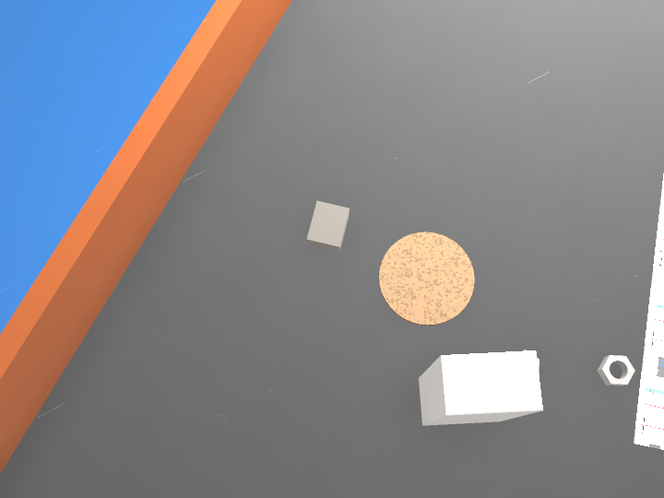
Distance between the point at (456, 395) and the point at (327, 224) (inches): 9.3
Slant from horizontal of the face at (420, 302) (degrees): 0
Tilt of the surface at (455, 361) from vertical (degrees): 90
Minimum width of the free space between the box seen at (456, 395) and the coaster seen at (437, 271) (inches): 1.9
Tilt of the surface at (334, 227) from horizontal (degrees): 0
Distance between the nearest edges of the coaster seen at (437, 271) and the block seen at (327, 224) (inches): 1.6
